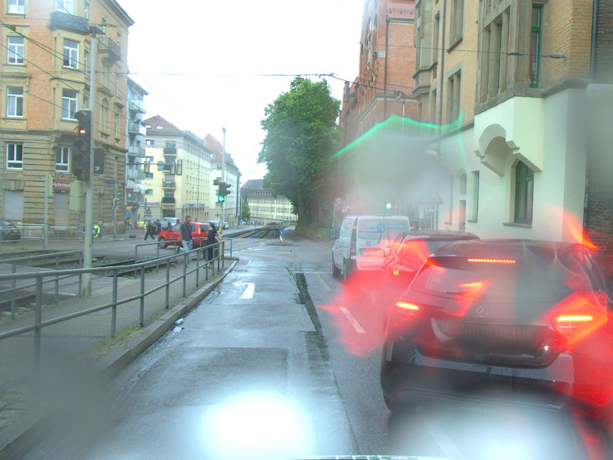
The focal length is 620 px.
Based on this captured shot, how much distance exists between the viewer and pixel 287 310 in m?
11.2

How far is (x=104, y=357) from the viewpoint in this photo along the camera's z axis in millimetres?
6691

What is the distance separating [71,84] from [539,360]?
1876 inches

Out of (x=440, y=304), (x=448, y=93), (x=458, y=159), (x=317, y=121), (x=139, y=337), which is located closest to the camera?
(x=440, y=304)

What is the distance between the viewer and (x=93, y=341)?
26.1 feet

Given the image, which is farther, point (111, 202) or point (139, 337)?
point (111, 202)

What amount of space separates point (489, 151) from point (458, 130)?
5666 millimetres

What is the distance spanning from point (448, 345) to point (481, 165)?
18192 millimetres

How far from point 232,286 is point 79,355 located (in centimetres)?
931

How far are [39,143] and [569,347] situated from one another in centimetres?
4803

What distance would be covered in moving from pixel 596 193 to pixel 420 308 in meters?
12.1

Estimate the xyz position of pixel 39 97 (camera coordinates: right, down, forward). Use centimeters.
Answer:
(-1960, -923, 4642)

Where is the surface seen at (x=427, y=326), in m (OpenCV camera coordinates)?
(0.90, 0.69, 4.57)

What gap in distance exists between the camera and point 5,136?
4639cm

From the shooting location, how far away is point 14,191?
46.6 metres

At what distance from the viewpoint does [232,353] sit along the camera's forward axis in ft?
24.5

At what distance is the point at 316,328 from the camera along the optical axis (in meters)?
9.37

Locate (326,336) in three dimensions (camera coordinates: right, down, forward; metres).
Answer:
(0.28, 1.40, 8.57)

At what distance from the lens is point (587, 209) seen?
14.9 m

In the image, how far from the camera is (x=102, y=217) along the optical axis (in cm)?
5528

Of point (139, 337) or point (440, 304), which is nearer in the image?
point (440, 304)

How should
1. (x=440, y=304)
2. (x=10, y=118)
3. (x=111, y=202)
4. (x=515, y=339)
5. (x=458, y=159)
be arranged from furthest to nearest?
(x=111, y=202)
(x=10, y=118)
(x=458, y=159)
(x=440, y=304)
(x=515, y=339)

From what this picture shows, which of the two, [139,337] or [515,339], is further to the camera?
[139,337]
